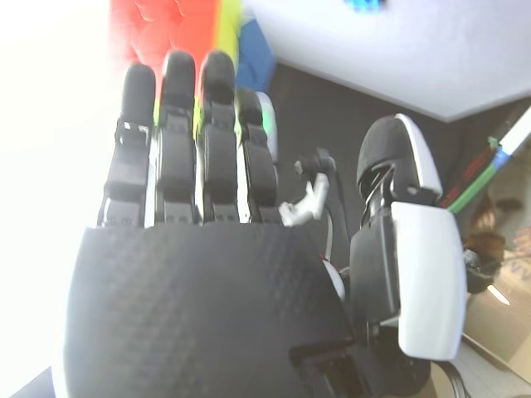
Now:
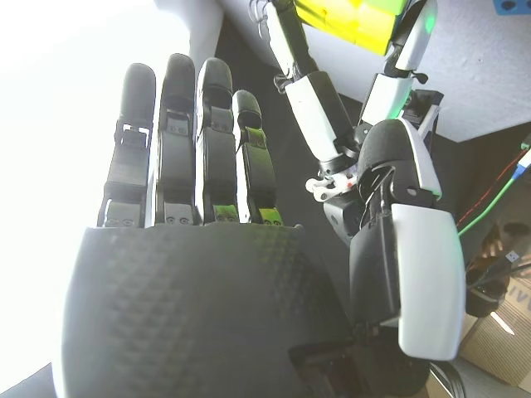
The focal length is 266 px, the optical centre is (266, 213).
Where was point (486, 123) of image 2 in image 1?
[476, 98]
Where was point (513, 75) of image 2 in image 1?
[505, 45]
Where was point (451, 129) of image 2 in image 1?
[440, 105]
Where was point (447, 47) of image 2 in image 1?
[432, 18]
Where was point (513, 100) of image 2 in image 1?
[505, 73]
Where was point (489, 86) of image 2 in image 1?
[479, 59]
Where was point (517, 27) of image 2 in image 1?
out of view
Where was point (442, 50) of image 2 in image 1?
[427, 22]
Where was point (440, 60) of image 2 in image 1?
[425, 32]
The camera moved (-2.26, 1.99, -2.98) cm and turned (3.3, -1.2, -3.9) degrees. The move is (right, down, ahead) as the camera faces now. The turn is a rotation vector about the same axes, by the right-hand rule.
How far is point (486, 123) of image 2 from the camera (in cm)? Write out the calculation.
In image 1: (476, 98)
Lens distortion: too large to triangulate
Depth by eye ≈ 50.3 cm
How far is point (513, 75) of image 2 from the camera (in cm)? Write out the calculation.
In image 1: (505, 45)
Lens distortion: too large to triangulate
Depth by eye ≈ 32.5 cm
